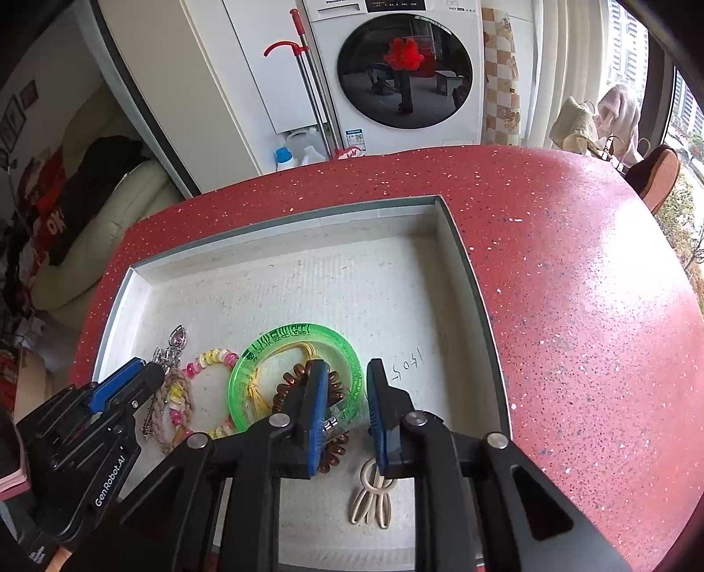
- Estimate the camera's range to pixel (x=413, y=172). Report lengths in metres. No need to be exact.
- The camera is 0.24 m from pixel (x=413, y=172).
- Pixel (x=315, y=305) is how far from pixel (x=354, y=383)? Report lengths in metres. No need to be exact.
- 0.07 m
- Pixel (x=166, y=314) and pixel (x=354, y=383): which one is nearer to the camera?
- Pixel (x=354, y=383) is closest.
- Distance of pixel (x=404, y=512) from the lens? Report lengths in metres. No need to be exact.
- Pixel (x=404, y=512) sits about 0.11 m away.
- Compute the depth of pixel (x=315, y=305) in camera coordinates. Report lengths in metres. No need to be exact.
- It's roughly 0.18 m from the lens.
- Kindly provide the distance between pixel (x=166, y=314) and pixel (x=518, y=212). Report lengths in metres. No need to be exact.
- ~0.33 m
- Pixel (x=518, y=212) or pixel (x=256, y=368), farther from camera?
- The farther one is pixel (x=518, y=212).
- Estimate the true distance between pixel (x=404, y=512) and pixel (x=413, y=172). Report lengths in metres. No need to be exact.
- approx 0.27 m
